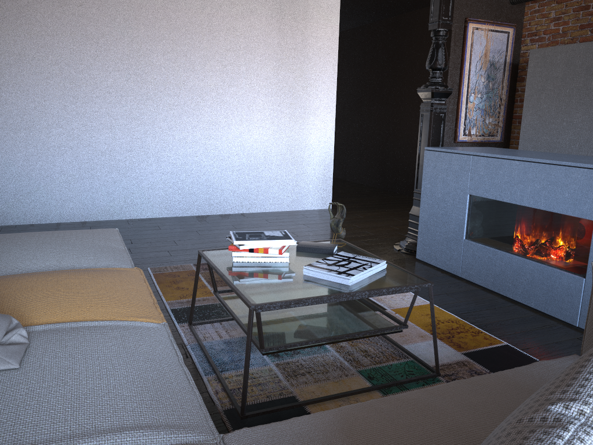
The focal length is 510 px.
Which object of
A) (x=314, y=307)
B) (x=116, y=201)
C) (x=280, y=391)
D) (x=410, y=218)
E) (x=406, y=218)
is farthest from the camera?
(x=406, y=218)

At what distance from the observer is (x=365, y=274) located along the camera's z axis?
205cm

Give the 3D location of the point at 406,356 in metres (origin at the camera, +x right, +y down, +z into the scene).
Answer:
(0.49, 0.58, 2.27)

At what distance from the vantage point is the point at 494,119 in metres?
6.54

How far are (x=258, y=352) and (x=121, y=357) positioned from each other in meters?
0.99

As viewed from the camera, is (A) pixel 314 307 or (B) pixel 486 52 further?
(B) pixel 486 52

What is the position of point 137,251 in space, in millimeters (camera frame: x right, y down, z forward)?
(-1202, 192, 3884)

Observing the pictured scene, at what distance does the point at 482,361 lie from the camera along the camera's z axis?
224 cm

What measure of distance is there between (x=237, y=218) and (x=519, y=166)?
9.76 ft

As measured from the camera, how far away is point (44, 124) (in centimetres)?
457

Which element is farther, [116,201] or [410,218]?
[116,201]

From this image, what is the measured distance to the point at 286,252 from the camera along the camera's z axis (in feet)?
7.34

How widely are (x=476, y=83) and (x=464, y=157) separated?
3.45 meters

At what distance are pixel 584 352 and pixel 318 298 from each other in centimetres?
84

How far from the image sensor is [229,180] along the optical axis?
17.6 ft

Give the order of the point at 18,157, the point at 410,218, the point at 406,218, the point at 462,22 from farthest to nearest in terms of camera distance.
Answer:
the point at 462,22 → the point at 406,218 → the point at 18,157 → the point at 410,218

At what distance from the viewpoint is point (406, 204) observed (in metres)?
6.32

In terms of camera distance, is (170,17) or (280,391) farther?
(170,17)

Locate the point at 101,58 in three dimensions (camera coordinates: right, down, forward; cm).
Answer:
(-176, -151, 464)

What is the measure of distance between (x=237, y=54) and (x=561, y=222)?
3.56m

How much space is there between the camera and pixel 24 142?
4536 millimetres

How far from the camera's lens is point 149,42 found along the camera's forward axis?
4777 millimetres

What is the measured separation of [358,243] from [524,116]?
2785 mm
